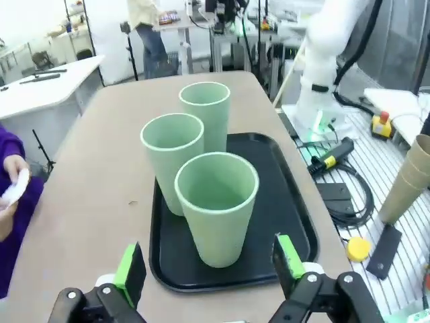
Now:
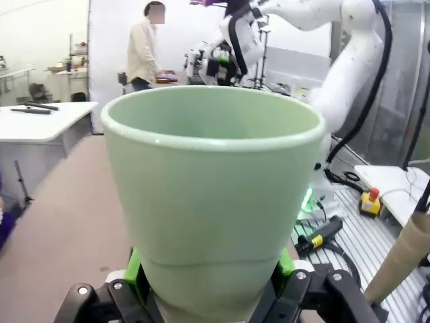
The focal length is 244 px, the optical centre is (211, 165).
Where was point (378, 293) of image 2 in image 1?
[391, 215]
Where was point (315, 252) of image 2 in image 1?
[329, 172]
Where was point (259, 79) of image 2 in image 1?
[263, 8]
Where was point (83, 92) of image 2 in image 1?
[88, 48]
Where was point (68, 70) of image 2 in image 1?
[69, 31]
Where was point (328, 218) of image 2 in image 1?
[339, 139]
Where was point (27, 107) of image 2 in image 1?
[35, 76]
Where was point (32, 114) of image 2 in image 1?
[41, 81]
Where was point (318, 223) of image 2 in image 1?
[330, 145]
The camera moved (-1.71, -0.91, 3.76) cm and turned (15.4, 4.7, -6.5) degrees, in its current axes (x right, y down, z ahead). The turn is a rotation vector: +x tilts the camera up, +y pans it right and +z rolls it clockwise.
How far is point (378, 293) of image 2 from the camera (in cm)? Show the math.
Match in image 1: (391, 215)
Lens distortion: too large to triangulate
Depth by eye ≈ 43.6 cm
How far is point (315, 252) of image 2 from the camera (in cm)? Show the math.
Match in image 1: (329, 172)
Lens distortion: too large to triangulate
Depth by eye ≈ 62.5 cm
